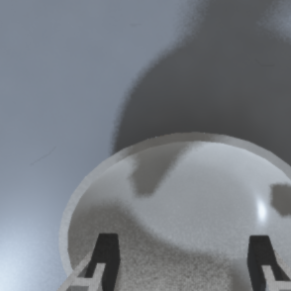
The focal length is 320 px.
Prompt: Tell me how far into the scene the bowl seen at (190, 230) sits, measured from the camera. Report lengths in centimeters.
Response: 13.9

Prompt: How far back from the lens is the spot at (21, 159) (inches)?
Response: 5.2

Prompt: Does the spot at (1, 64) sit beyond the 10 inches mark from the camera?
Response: No

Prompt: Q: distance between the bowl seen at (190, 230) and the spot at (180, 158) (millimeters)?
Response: 36

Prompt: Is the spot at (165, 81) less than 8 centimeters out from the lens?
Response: No

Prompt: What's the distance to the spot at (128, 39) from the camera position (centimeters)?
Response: 10.8

